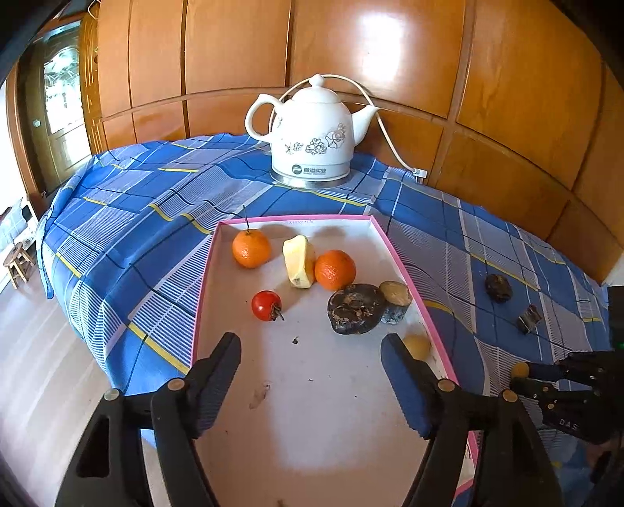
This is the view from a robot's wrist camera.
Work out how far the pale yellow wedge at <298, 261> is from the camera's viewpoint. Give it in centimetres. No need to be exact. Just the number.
22
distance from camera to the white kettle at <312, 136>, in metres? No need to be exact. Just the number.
0.33
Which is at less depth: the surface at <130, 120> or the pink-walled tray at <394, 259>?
pink-walled tray at <394, 259>
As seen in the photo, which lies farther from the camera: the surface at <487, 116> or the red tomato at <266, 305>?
surface at <487, 116>
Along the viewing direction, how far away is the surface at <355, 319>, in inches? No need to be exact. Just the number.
7
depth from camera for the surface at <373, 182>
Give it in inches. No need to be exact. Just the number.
17
